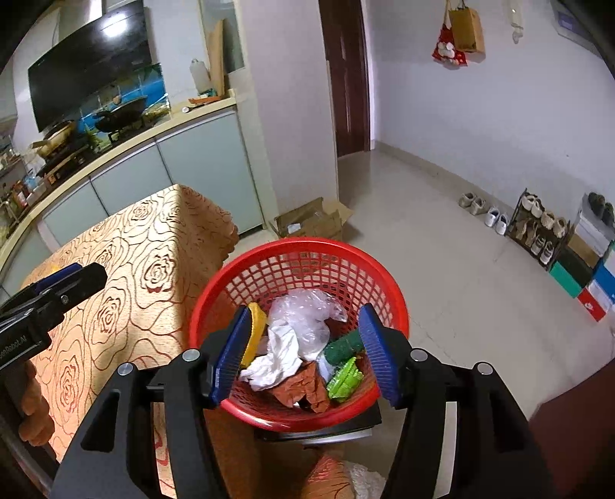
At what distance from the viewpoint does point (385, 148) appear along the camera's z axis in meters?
2.02

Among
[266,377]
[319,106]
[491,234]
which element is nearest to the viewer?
[266,377]

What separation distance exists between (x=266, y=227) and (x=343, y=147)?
3.906 feet

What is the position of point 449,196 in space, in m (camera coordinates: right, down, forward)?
(1.031, -0.399, 1.435)

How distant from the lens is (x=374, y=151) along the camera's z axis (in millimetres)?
2087

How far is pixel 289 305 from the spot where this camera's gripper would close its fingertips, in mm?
155

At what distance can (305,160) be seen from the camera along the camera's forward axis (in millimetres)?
918

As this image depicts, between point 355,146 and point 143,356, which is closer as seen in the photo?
point 143,356

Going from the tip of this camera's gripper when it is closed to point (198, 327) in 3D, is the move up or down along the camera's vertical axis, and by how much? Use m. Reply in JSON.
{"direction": "down", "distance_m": 0.035}

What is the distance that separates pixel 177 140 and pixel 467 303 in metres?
1.46

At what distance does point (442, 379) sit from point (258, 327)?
239 millimetres

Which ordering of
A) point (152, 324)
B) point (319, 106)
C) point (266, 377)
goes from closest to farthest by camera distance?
point (152, 324)
point (266, 377)
point (319, 106)

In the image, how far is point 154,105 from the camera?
100.2 cm

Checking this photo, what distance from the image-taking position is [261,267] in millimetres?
277

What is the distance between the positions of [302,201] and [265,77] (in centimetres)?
56.4

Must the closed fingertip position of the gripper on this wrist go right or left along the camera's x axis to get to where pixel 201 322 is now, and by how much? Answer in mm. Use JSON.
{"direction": "left", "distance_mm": 103}

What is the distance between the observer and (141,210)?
1.288ft

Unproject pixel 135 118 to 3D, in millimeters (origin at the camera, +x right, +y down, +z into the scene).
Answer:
(-862, -679, 818)

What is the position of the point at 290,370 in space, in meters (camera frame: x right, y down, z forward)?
(-0.017, 0.133, 0.242)

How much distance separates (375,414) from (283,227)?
0.87 m

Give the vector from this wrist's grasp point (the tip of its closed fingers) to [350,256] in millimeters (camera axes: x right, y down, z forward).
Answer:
(47, -32, 122)

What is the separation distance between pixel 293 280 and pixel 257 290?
0.05 metres

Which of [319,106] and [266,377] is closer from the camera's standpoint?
[266,377]

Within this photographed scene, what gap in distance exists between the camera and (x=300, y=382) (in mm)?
240

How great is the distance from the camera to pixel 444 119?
4.355 feet

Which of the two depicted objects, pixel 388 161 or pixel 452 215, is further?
pixel 388 161

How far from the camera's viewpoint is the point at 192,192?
479 mm
